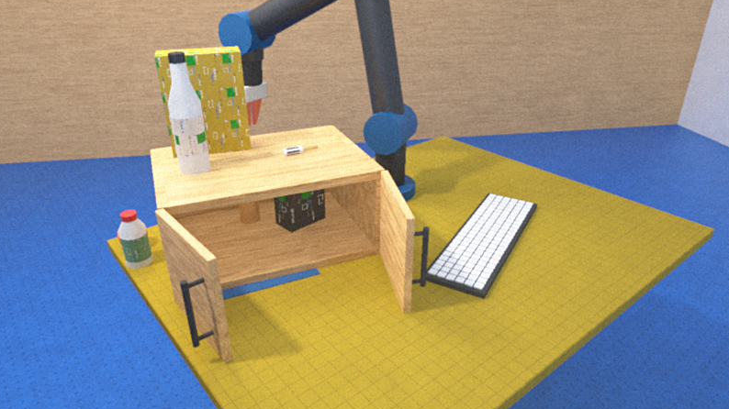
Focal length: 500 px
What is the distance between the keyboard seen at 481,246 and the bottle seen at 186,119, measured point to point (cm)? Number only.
66.1

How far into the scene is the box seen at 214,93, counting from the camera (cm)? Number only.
104.4

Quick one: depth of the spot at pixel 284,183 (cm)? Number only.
95.8

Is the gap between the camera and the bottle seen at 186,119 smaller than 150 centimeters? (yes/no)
yes

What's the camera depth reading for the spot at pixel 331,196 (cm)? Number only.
132.0

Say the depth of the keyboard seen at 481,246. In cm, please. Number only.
110.1

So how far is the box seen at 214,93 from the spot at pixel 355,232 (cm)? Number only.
42.9

